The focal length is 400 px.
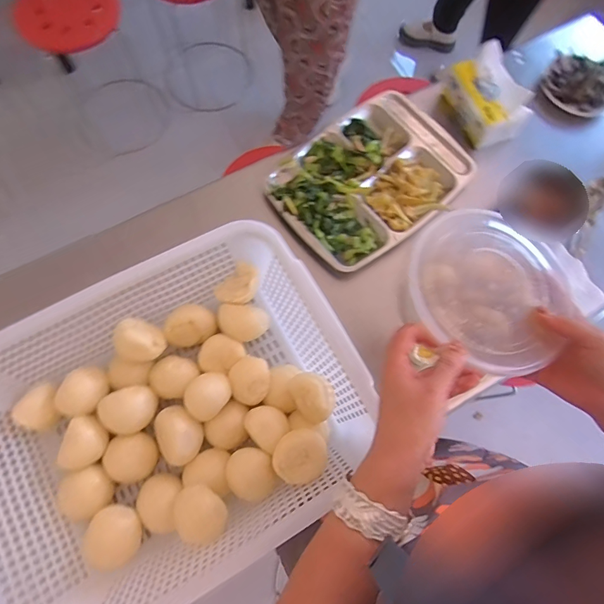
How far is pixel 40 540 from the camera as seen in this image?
49.1 centimetres

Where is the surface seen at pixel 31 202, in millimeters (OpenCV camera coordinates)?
(-1035, -382, 1525)

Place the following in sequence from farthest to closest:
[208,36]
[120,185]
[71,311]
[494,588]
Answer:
[120,185] → [208,36] → [71,311] → [494,588]

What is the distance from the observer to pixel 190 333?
1.907 ft

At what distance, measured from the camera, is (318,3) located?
0.967 meters

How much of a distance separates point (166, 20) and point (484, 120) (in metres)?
1.253

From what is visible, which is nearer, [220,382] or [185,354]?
[220,382]

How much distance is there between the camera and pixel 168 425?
0.542 m

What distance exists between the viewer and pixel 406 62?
1918 mm

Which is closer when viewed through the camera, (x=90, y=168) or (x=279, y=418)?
(x=279, y=418)

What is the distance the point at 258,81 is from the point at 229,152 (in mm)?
308

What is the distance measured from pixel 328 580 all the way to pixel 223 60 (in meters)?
1.709

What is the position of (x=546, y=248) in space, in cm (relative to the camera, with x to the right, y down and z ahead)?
(44.5, -9.7, 72.4)

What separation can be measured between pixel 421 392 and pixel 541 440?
1.155m

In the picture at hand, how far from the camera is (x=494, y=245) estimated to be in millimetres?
400

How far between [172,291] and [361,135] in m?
0.438

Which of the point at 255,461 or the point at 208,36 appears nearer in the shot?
the point at 255,461

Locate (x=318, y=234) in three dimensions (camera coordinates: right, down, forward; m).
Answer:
(0.027, -0.114, 0.670)

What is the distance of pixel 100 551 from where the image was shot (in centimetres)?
50.2

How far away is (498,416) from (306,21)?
1.276m

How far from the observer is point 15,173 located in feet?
4.823

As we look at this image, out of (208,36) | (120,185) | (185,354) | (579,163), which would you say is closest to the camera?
(185,354)

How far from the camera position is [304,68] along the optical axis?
1191 millimetres
